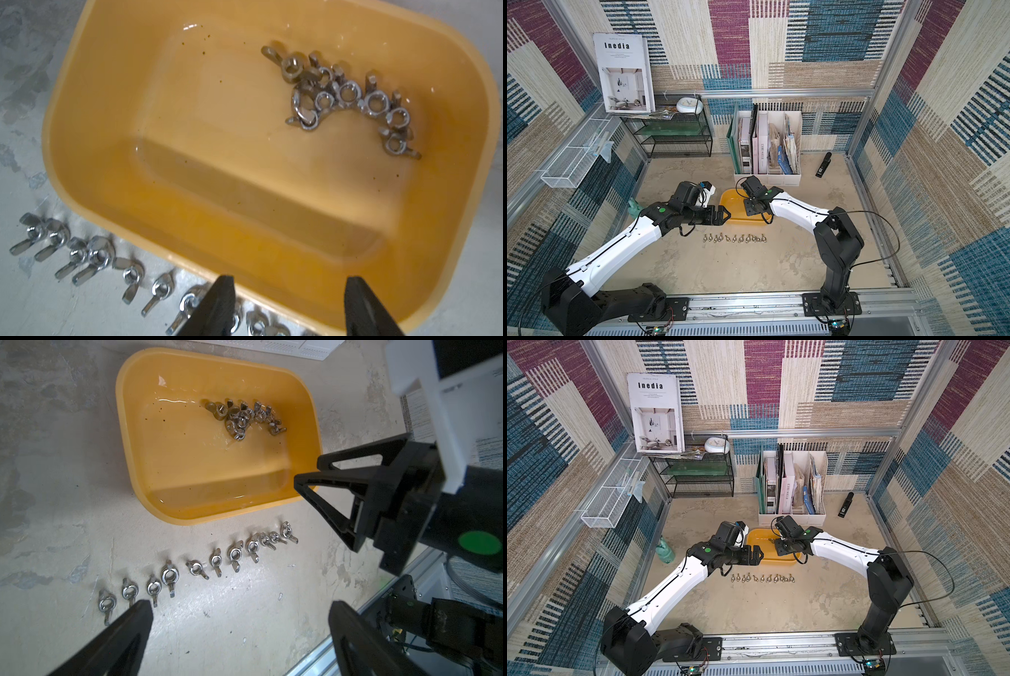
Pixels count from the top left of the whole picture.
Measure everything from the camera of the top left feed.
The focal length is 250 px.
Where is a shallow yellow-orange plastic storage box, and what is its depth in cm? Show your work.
Position in the image: (66, 92)
Opposite edges: (63, 62), (475, 213)
Apparent span = √((475 − 63)² + (213 − 62)²) = 439 px
Physical span ≈ 24.8 cm
Depth = focal length × physical span / apparent span = 250 × 24.8 / 439 = 14.1 cm
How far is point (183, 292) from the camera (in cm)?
21.0
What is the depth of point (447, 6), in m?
0.196
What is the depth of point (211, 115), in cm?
21.0
